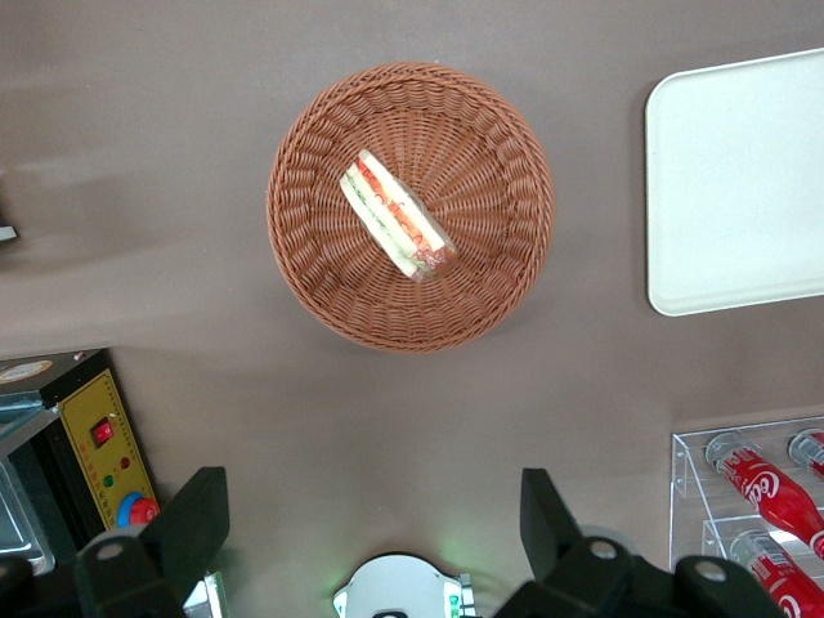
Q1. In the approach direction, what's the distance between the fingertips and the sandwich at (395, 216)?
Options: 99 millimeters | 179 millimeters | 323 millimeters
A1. 323 millimeters

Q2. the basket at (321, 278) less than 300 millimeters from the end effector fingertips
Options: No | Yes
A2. No

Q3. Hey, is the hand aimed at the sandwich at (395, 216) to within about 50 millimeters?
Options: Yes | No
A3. No

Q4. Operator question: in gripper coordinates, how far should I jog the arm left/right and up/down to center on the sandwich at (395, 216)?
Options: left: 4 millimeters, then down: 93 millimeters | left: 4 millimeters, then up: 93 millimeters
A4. left: 4 millimeters, then up: 93 millimeters

